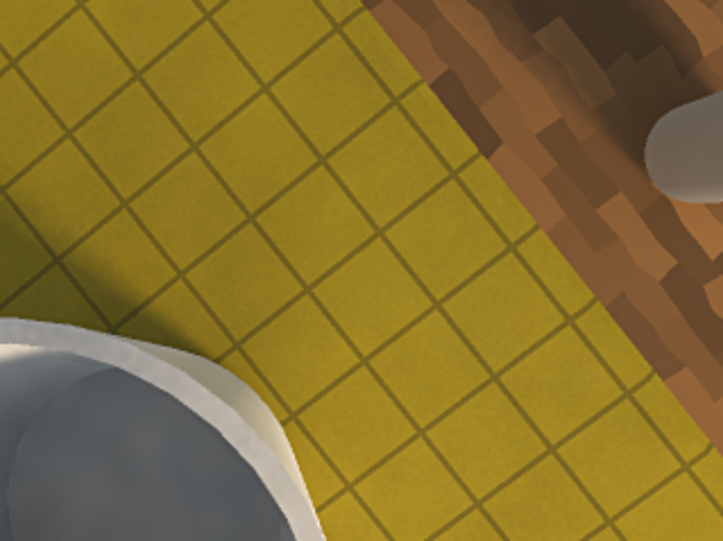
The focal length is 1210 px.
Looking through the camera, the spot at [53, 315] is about 8.6 inches away.
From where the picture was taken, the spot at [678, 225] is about 45.0 inches away.
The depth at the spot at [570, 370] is 8.5 inches.
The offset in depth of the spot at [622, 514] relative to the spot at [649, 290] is -36.6 inches.
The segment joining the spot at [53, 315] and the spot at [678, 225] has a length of 38.9 inches.
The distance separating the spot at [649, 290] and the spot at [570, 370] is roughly 37.7 inches.
